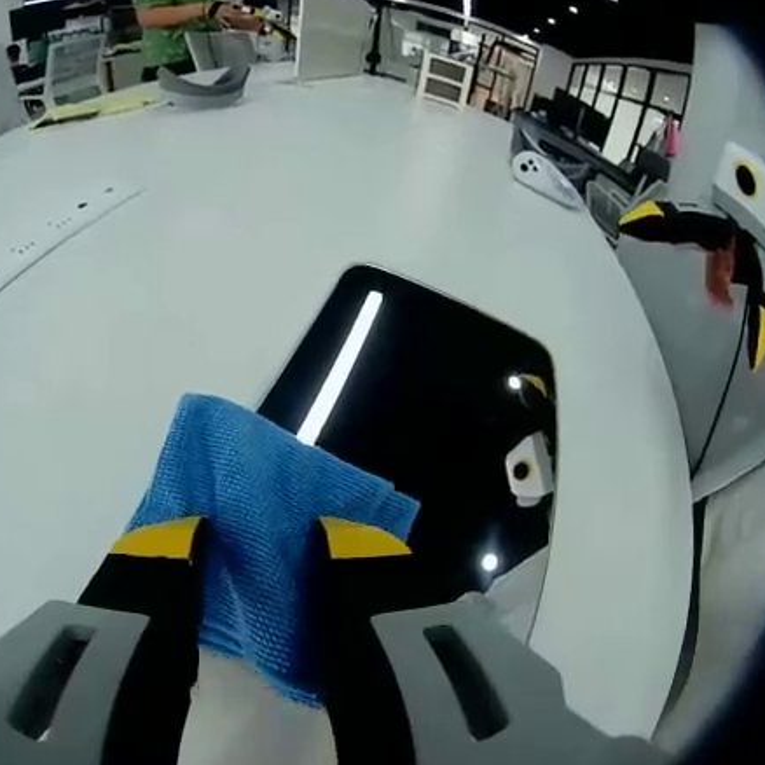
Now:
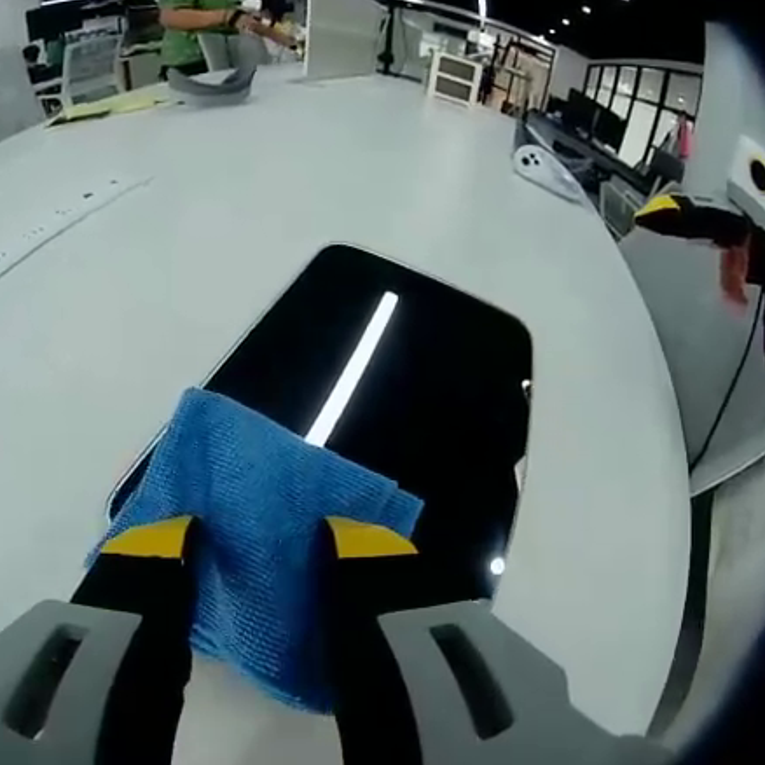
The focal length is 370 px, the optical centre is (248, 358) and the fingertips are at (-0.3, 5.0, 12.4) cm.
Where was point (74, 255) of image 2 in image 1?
[71, 275]
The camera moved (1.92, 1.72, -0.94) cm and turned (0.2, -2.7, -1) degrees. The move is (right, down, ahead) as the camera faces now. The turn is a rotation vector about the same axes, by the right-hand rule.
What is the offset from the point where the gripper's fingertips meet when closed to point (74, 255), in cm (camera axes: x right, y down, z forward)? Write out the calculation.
In image 1: (71, 275)
Lens distortion: too large to triangulate
Depth ≈ 25.7 cm
Right of the camera ≈ -13.5 cm
Down from the camera ≈ -8.0 cm
Offset = (right, down, depth) - fingertips = (-13.5, -8.0, 25.7) - (-0.3, 5.0, 12.4) = (-13.2, -13.0, 13.3) cm
Would the fingertips close on that exact spot? no
